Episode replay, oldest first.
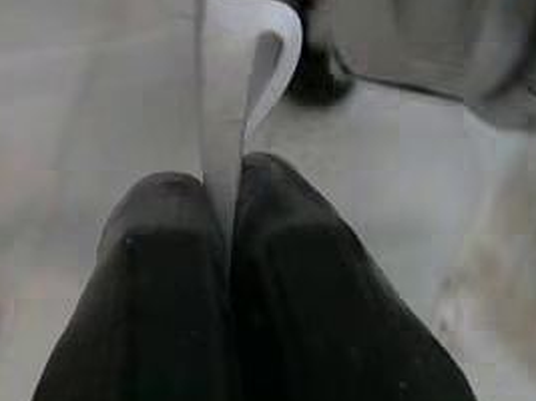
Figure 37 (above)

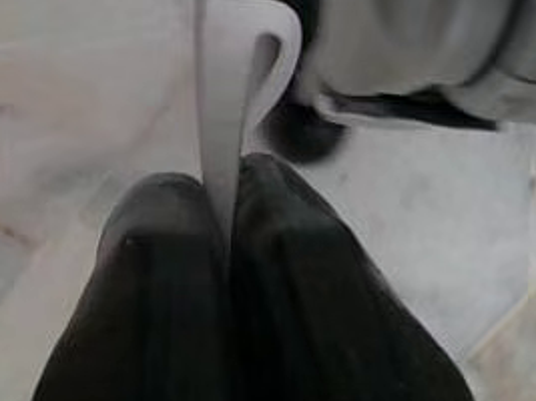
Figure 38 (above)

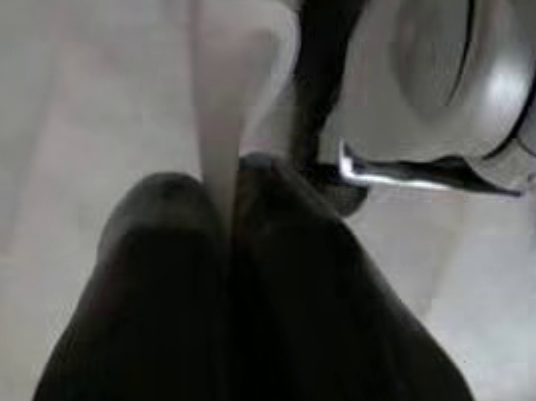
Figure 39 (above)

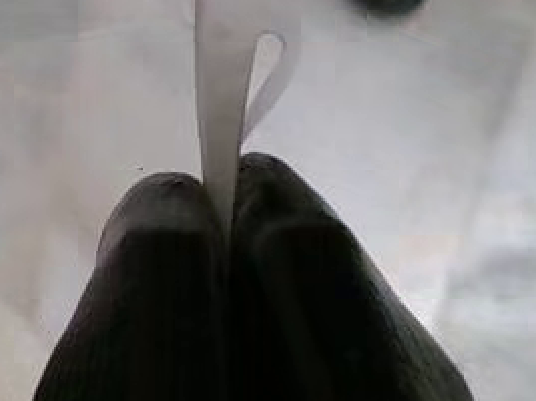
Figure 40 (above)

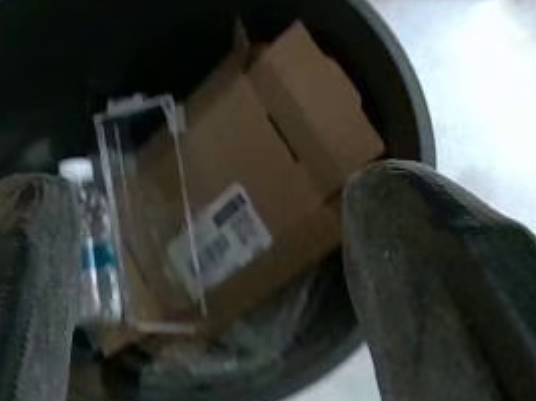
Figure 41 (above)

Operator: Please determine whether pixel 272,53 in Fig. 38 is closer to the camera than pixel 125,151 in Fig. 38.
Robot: yes
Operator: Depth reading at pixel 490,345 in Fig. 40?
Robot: around 0.70 metres
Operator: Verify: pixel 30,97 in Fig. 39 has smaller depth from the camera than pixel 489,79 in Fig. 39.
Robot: no
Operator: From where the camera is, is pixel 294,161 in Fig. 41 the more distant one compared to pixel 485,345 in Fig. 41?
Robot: yes
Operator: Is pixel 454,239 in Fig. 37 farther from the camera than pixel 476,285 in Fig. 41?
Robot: yes
